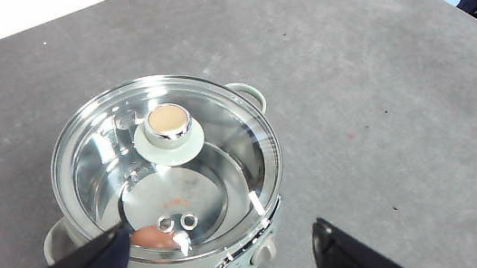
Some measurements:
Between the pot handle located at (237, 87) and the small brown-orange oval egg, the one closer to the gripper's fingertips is the small brown-orange oval egg.
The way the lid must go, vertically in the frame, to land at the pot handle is up.
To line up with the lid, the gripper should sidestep left.
